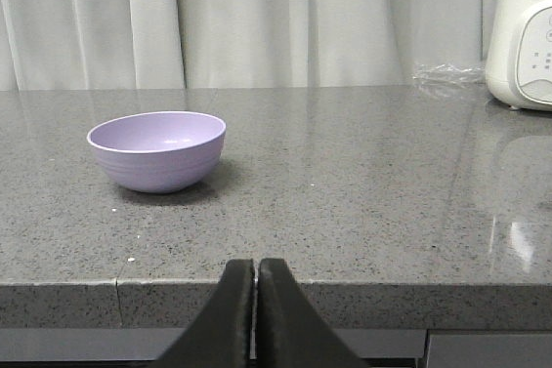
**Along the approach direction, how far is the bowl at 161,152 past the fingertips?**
0.296 metres

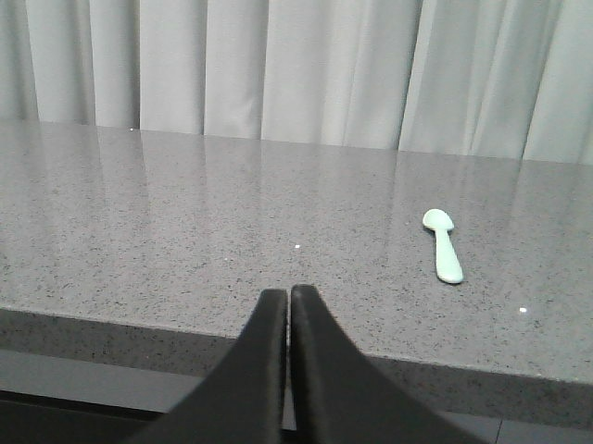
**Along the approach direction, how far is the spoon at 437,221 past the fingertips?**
0.365 metres

